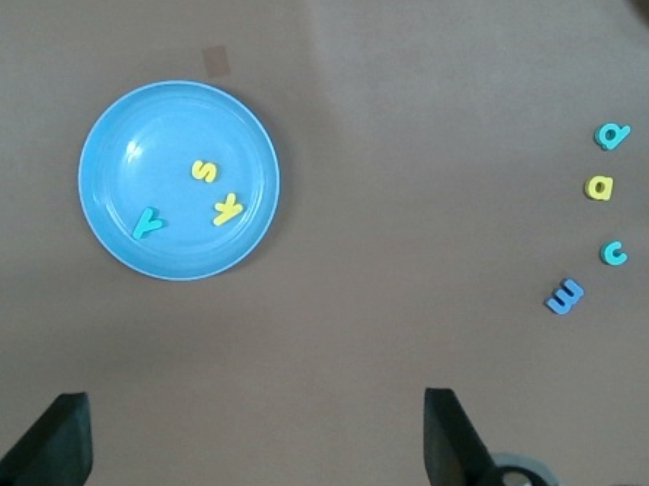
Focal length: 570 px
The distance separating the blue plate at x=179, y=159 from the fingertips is 432 millimeters.
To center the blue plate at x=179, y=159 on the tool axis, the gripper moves 108 millimeters to the left and 55 millimeters up.
